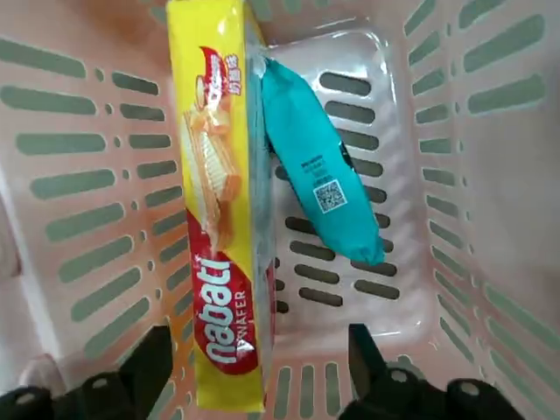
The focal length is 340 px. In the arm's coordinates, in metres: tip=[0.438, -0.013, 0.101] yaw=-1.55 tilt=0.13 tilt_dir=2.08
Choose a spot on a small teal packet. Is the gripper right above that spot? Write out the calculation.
Small teal packet: pixel (310, 149)
Spot straight below the gripper: (268, 313)
Error right in the image ≈ 0.020 m
Error up in the image ≈ 0.083 m
Image right, in the arm's axes = (cos(yaw), sin(yaw)) = (cos(-1.55), sin(-1.55)) = (0.021, -1.000)
Image up, in the arm's axes = (-sin(yaw), cos(yaw)) = (1.000, 0.021)
Move = error right × image right + error up × image up = 0.020 × (0.021, -1.000) + 0.083 × (1.000, 0.021) = (0.083, -0.018) m
Goal = tip + move = (0.438, -0.013) + (0.083, -0.018) = (0.521, -0.031) m
Distance to move = √(0.083² + (-0.018)²) = 0.085 m
Lined up (within 0.02 m)? 0.085 ≥ 0.02, so no
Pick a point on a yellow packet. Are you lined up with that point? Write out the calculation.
Yellow packet: pixel (214, 37)
Spot straight below the gripper: (268, 313)
Error right in the image ≈ -0.017 m
Error up in the image ≈ 0.126 m
Image right, in the arm's axes = (cos(yaw), sin(yaw)) = (cos(-1.55), sin(-1.55)) = (0.021, -1.000)
Image up, in the arm's axes = (-sin(yaw), cos(yaw)) = (1.000, 0.021)
Move = error right × image right + error up × image up = -0.017 × (0.021, -1.000) + 0.126 × (1.000, 0.021) = (0.126, 0.020) m
Goal = tip + move = (0.438, -0.013) + (0.126, 0.020) = (0.564, 0.007) m
Distance to move = √(0.126² + 0.020²) = 0.128 m
Lined up (within 0.02 m)? 0.128 ≥ 0.02, so no
